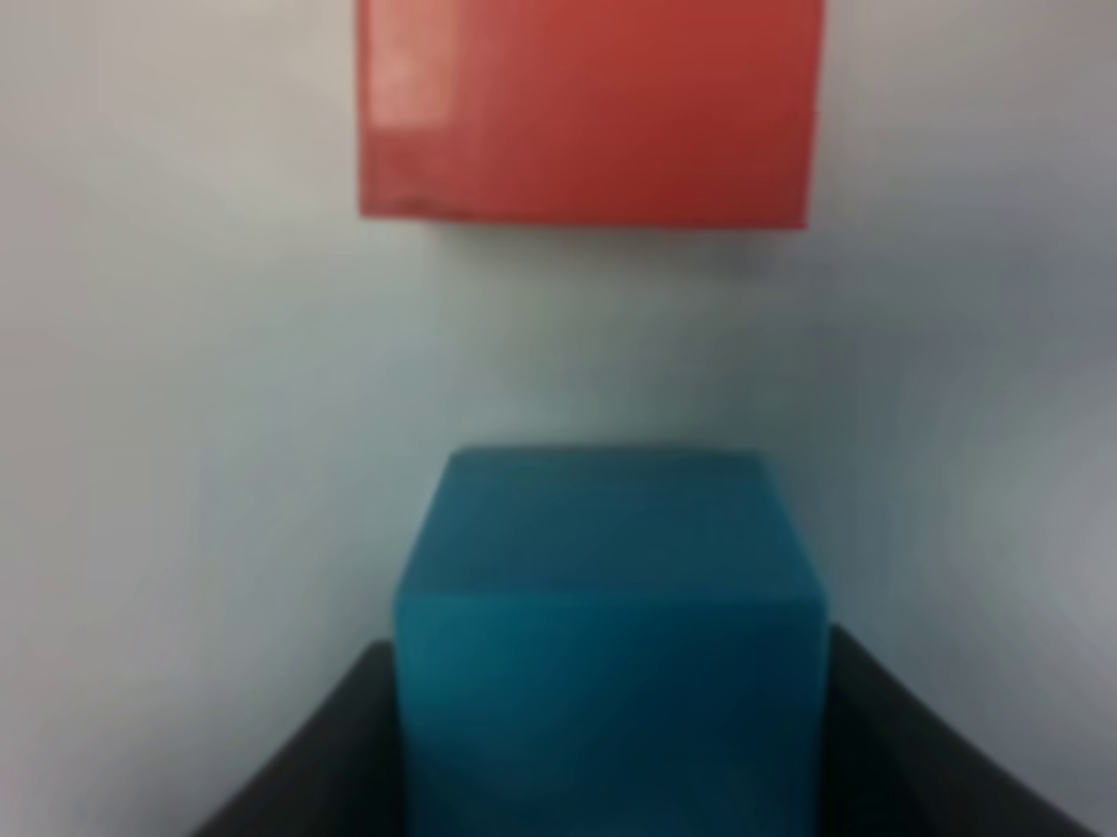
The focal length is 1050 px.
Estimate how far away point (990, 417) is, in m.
0.143
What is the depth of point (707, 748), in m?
0.100
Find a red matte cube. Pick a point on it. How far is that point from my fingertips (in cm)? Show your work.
Where the fingertips would meet: pixel (595, 694), depth ≈ 12.0 cm
Red matte cube: pixel (589, 108), depth ≈ 9.6 cm
Ahead = object depth - fingertip depth = 9.6 - 12.0 = -2.4 cm
Right of the fingertips ≈ -0.2 cm
Down from the fingertips ≈ -5.9 cm
Straight-line distance = √(ahead² + right² + down²) = √((-2.4)² + (-0.2)² + (-5.9)²) = 6.4 cm
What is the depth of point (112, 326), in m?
0.131
